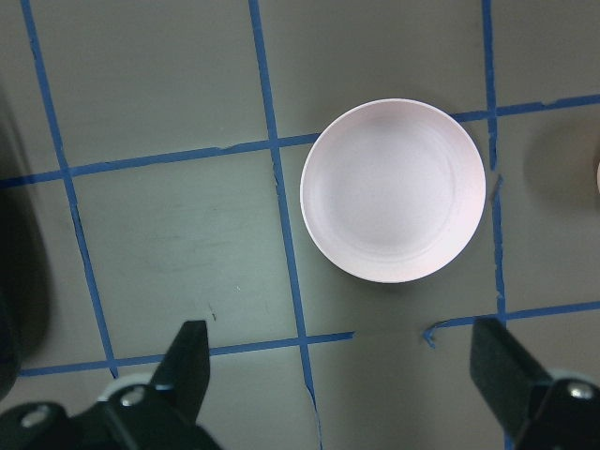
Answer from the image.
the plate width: 0.196 m
